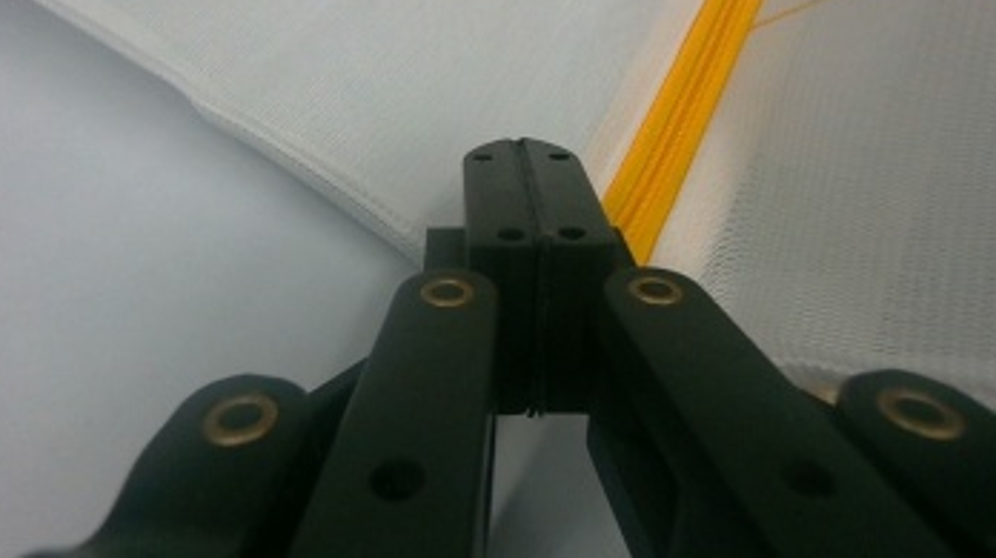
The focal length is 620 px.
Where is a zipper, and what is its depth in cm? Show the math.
Position in the image: (711, 30)
Opposite edges: (682, 45), (731, 67)
Size in pixels = √((731 - 682)² + (67 - 45)²) = 54 px
Physical size ≈ 1.1 cm
Distance from the camera = focal length × physical size / size in pixels = 620 × 1.1 / 54 = 12.6 cm
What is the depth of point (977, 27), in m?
0.14
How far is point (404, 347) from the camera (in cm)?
6.5
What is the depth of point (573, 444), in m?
0.09
